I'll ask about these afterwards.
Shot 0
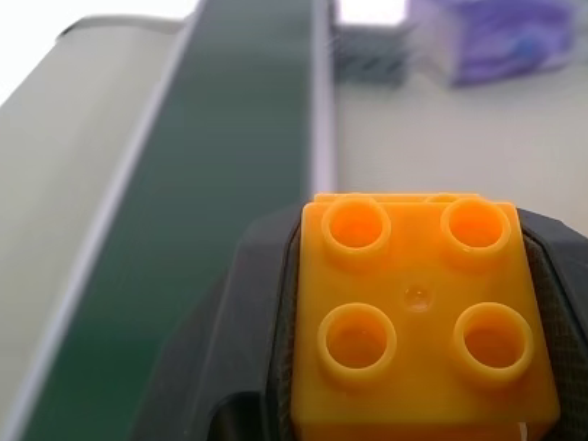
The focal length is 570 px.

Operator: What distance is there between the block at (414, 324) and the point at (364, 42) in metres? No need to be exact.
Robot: ~0.41 metres
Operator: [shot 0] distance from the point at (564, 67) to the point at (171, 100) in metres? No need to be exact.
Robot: ~0.35 metres
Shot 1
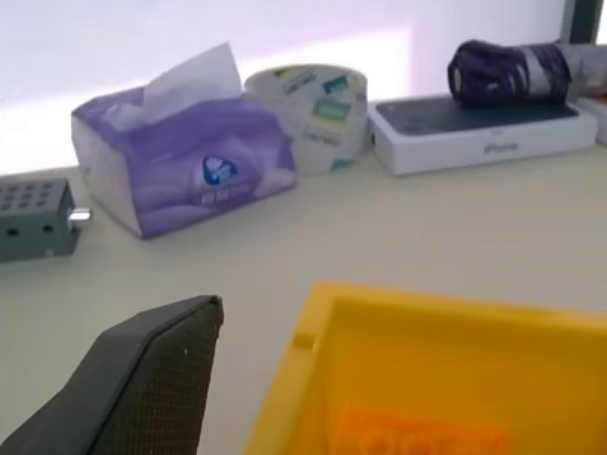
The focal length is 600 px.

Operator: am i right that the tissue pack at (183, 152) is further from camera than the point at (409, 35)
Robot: no
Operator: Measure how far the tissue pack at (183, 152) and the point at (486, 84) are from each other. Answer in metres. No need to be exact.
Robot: ~0.25 metres
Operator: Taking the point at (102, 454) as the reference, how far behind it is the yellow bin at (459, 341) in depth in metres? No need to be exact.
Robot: ~0.14 metres
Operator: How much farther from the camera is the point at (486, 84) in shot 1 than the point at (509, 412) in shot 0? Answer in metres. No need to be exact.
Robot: 0.41 metres
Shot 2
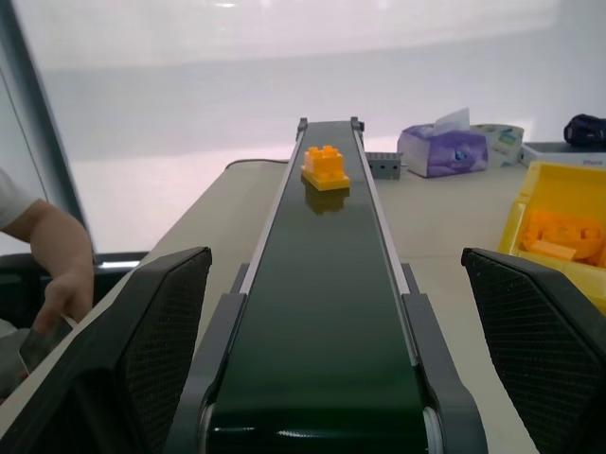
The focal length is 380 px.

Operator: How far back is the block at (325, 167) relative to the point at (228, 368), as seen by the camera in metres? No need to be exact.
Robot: ~0.21 metres
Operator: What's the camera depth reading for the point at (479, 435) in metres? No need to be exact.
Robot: ~0.12 metres
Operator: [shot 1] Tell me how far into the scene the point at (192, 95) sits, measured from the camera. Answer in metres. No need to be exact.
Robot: ~0.41 metres
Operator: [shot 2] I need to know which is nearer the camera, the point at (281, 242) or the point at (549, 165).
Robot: the point at (281, 242)
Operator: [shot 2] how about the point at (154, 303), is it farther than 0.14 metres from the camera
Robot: no
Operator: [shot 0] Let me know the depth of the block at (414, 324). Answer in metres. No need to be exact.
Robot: ~0.07 metres
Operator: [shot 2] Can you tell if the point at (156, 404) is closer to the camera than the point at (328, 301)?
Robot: yes
